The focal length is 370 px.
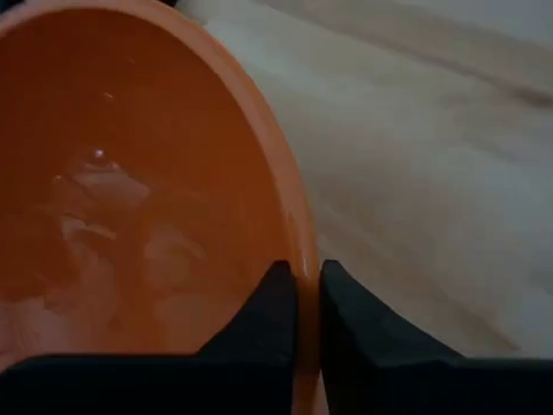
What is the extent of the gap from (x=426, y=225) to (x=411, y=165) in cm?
3.0

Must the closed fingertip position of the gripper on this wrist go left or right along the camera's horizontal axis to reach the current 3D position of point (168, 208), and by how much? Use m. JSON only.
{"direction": "left", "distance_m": 0.052}

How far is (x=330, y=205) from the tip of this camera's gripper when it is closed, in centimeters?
9.1

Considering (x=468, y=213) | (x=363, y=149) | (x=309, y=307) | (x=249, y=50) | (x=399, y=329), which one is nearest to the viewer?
(x=399, y=329)

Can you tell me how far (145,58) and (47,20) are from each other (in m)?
0.040

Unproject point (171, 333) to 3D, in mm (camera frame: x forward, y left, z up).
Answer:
(146, 42, -50)

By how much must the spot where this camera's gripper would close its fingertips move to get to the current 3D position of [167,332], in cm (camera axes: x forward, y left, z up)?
(3.7, 5.1, -3.0)

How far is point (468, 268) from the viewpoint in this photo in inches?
6.19

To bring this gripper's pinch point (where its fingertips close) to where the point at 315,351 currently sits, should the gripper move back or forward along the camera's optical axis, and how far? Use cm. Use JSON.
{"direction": "back", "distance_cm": 1.8}

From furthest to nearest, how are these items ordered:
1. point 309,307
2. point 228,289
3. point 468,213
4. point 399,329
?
1. point 468,213
2. point 228,289
3. point 309,307
4. point 399,329

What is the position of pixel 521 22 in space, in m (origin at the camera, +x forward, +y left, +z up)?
(0.175, -0.113, 0.085)

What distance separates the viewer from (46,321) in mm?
160

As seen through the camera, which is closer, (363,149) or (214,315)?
(214,315)

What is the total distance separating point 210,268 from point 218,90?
66mm

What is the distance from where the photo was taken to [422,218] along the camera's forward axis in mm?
172

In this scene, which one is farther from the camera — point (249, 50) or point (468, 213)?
point (249, 50)

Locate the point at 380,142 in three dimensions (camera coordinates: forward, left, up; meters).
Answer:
(0.192, -0.053, 0.033)

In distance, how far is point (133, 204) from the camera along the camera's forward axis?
0.520 ft

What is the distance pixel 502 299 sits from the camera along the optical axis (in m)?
0.148

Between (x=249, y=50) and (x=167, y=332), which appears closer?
(x=167, y=332)

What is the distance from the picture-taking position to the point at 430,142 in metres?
0.180

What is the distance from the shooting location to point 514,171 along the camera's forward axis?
15.9 cm

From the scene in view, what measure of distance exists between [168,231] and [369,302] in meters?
0.099

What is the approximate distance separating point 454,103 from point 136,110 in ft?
0.474

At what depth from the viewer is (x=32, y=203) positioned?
0.169 metres

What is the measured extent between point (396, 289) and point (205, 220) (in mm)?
90

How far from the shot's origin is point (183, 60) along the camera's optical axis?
13.1 cm
